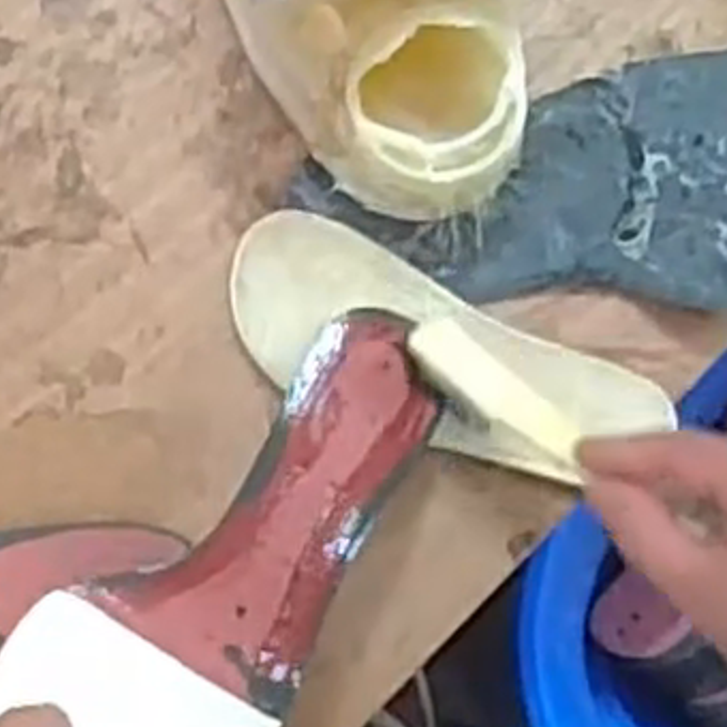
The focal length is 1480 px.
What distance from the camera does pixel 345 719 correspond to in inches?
23.03

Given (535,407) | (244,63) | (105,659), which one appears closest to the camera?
(105,659)

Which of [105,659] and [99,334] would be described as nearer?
[105,659]

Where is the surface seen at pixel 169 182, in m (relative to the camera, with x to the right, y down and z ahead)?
(-0.079, -0.074, 0.598)

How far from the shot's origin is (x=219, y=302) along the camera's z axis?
59.4cm

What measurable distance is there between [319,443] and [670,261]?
0.161 meters

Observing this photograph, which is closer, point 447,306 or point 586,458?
point 586,458

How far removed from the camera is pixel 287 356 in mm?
583

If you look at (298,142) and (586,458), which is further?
(298,142)

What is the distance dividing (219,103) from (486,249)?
0.125 meters

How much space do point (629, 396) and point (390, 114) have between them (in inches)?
5.77

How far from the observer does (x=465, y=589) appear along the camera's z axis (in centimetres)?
59.5

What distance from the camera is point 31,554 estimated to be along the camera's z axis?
55.9cm

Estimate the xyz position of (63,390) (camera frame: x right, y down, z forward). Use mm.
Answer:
(-120, 11, 586)

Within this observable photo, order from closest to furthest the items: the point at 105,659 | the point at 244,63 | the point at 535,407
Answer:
the point at 105,659 → the point at 535,407 → the point at 244,63

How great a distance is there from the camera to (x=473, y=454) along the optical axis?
581 mm

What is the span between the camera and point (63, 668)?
1.546 ft

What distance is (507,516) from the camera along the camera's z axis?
0.595 metres

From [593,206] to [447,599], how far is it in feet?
0.547

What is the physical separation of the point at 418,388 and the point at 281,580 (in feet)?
0.314

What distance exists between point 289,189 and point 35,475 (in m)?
0.153

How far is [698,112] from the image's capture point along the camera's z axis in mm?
595

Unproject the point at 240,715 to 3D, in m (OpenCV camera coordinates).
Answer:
(-0.041, 0.115, 0.497)
